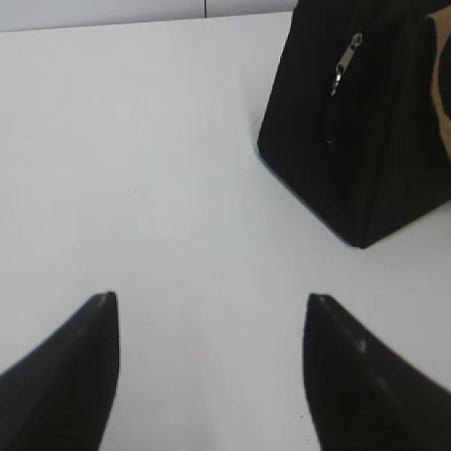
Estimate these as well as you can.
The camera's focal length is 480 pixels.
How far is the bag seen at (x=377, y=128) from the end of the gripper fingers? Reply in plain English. roughly 26.4 centimetres
